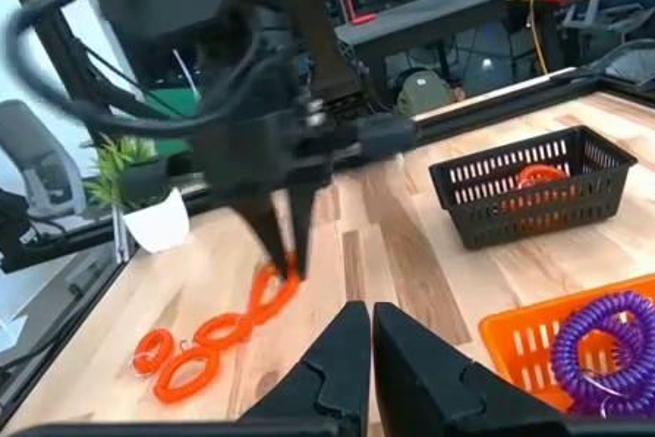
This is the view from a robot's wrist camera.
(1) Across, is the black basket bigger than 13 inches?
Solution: no
